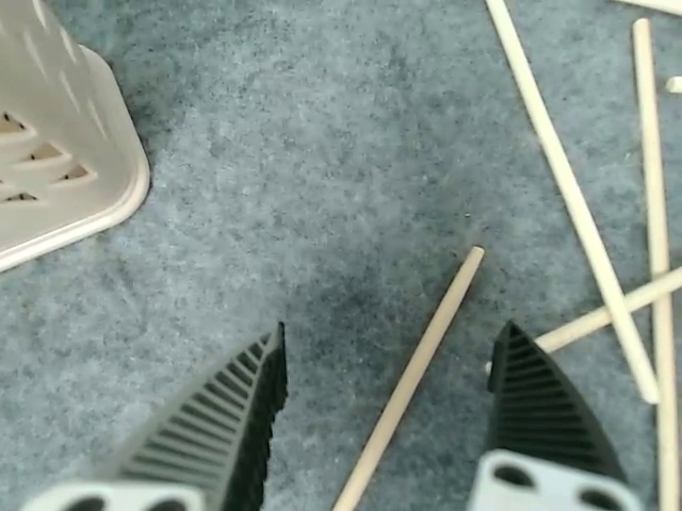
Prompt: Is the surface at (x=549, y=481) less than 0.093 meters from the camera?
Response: Yes

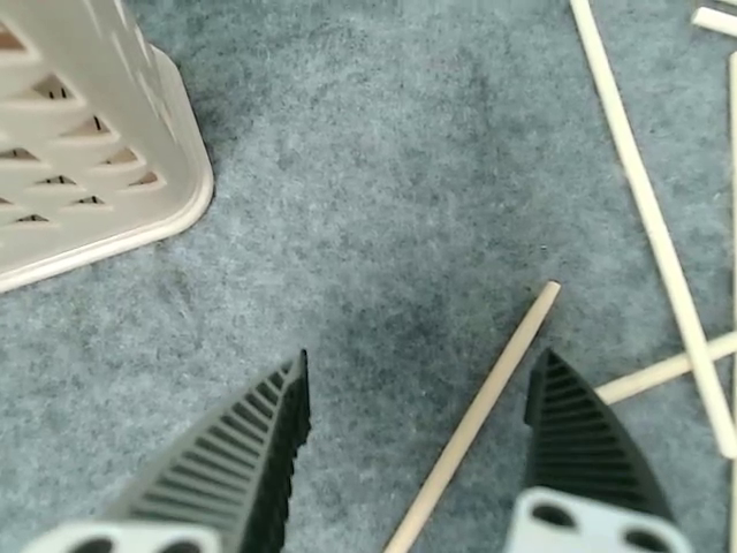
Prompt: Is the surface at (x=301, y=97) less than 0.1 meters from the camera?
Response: No

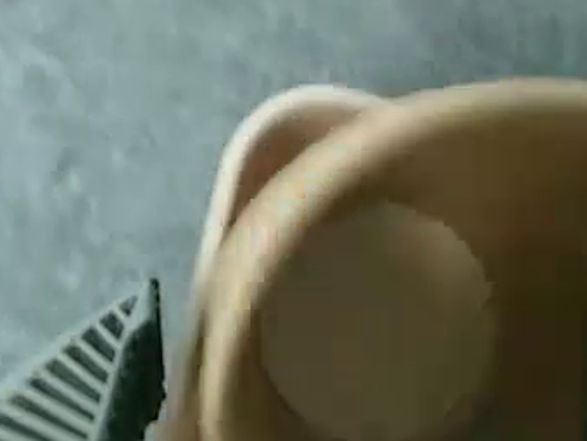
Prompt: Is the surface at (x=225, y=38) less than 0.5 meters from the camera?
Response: Yes

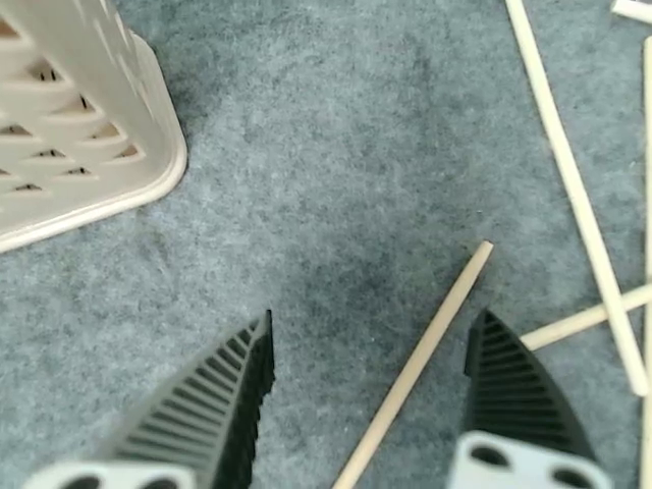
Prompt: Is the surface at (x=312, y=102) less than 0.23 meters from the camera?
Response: Yes

